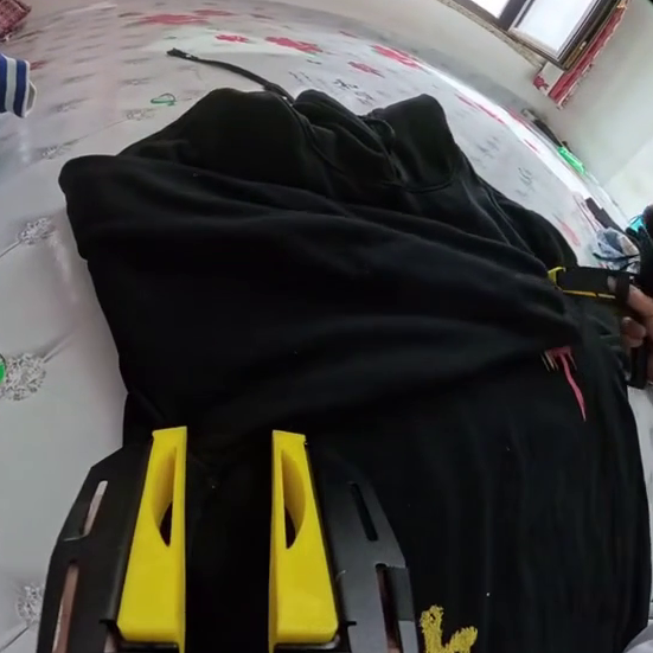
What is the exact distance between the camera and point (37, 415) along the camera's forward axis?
14.6 centimetres

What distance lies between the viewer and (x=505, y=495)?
0.23m

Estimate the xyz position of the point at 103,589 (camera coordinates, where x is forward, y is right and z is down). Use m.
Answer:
(0.043, -0.045, 0.053)

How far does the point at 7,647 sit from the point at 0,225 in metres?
0.34

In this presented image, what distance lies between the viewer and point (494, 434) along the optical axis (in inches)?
9.85

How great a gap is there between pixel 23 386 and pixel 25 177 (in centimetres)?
25.7

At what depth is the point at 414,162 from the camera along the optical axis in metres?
0.38

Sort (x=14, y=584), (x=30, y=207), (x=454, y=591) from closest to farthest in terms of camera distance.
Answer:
(x=14, y=584) → (x=454, y=591) → (x=30, y=207)

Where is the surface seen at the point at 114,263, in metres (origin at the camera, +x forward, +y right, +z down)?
(0.188, -0.130, -0.049)

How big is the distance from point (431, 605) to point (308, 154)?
37.3 cm

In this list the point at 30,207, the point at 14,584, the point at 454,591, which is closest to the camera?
the point at 14,584

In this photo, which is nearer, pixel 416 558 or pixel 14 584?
pixel 14 584

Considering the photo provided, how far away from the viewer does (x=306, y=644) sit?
1.84 inches

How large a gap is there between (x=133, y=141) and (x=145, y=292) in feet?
0.86

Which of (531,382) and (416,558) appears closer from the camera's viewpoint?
(416,558)

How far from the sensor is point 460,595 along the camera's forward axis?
174 millimetres

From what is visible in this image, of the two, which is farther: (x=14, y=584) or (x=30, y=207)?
(x=30, y=207)

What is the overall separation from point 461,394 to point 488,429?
0.04 m

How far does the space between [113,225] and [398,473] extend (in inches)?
9.60

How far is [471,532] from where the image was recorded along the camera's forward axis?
0.654 ft

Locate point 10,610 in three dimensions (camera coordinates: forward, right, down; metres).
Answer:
(0.076, -0.171, 0.146)

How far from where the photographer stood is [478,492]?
0.710 ft

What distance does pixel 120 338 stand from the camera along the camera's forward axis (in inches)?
6.87
